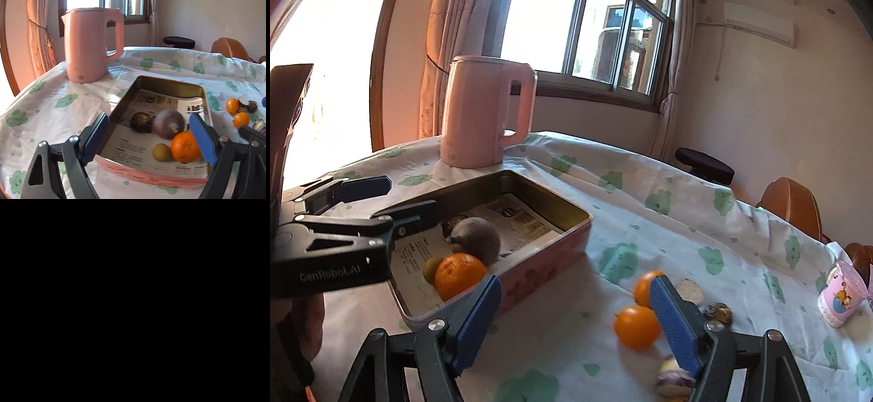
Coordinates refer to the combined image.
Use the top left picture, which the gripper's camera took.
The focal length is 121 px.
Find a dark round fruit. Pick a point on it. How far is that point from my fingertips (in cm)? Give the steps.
Where the fingertips would meet: pixel (148, 113), depth ≈ 13.1 cm
Dark round fruit: pixel (141, 121), depth ≈ 18.4 cm
Forward = object depth − fingertip depth = 18.4 − 13.1 = 5.3 cm
Right of the fingertips ≈ -1.1 cm
Down from the fingertips ≈ 2.8 cm
Total distance = √(forward² + right² + down²) = √(5.3² + (-1.1)² + 2.8²) = 6.1 cm
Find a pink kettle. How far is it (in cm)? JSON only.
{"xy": [88, 45], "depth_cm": 29.0}
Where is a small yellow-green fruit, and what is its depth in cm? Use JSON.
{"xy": [161, 152], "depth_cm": 13.8}
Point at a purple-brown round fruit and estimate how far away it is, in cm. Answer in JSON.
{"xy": [167, 126], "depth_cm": 15.7}
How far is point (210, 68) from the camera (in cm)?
40.6
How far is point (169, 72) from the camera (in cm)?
38.0
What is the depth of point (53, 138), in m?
0.149
